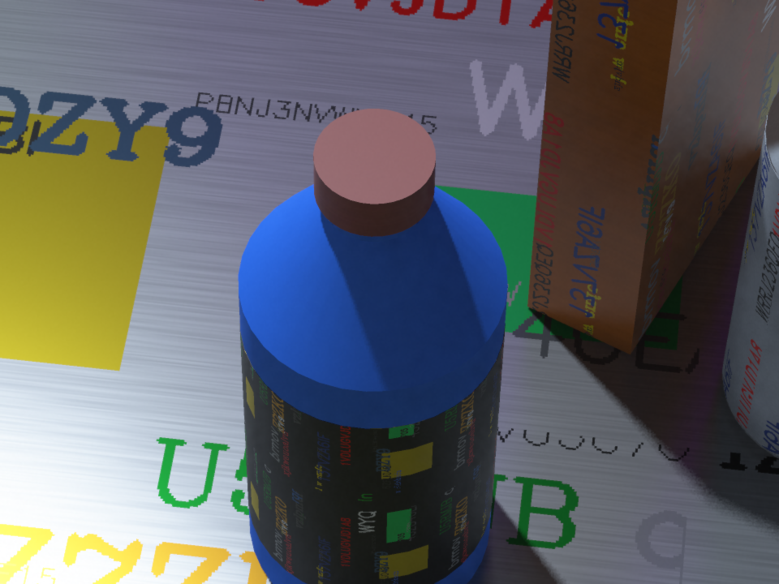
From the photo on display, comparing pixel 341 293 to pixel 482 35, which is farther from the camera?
pixel 482 35

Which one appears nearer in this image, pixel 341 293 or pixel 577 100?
pixel 341 293

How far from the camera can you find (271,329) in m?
0.76

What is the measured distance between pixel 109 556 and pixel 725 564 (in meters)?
0.18

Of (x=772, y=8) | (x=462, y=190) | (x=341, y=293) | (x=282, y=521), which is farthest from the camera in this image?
(x=462, y=190)

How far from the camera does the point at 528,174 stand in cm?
94.3

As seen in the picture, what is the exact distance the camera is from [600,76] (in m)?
0.81

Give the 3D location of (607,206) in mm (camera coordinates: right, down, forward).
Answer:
(62, -24, 853)

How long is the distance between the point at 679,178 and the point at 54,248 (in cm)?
19.8

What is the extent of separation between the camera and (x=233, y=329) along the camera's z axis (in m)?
0.91

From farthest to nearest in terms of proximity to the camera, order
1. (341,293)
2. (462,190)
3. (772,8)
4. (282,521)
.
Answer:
(462,190) > (772,8) > (282,521) > (341,293)

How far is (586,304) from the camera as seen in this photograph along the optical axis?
0.89 meters

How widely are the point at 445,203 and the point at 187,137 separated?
0.689 feet

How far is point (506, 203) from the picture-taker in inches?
36.84

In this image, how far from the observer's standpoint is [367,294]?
29.19 inches

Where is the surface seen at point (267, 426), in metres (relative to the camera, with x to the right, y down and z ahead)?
(-0.032, 0.035, 0.787)

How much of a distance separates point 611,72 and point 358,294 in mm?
112

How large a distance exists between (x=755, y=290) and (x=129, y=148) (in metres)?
0.22

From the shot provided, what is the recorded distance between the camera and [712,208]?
36.07 inches

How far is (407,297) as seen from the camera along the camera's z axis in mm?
743

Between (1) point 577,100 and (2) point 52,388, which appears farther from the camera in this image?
(2) point 52,388

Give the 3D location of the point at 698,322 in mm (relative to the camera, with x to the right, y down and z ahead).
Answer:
(94, 9, 909)

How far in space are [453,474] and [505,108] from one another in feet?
0.65
